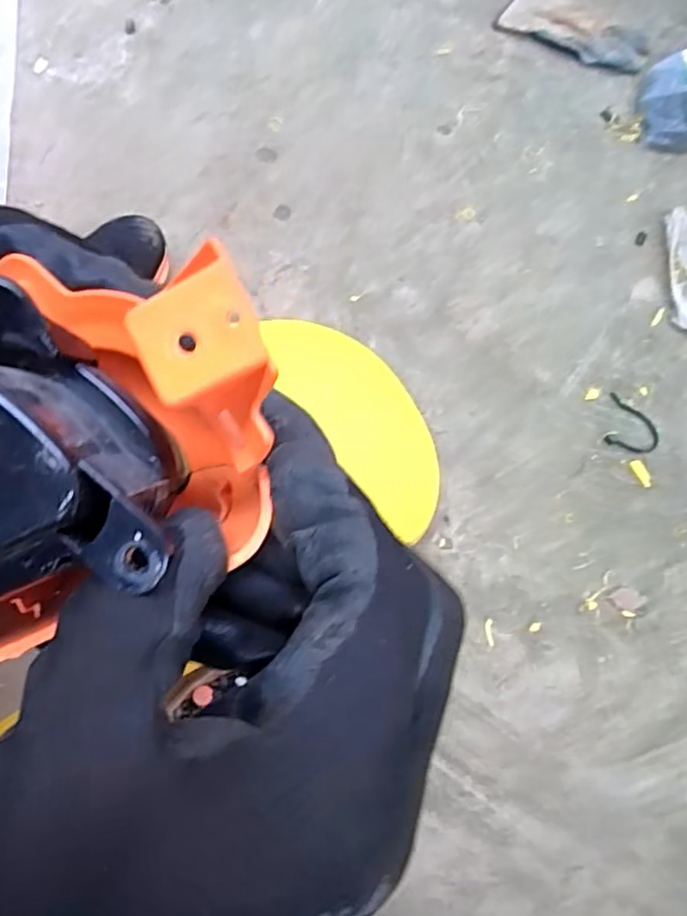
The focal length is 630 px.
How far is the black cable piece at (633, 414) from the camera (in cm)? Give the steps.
Edges: (615, 392), (615, 448)
True size ≈ 6.3 cm
Apparent size = 448 - 392 = 56 px
Distance from the camera = focal length * true size / apparent size = 630 * 6.3 / 56 = 70.9 cm
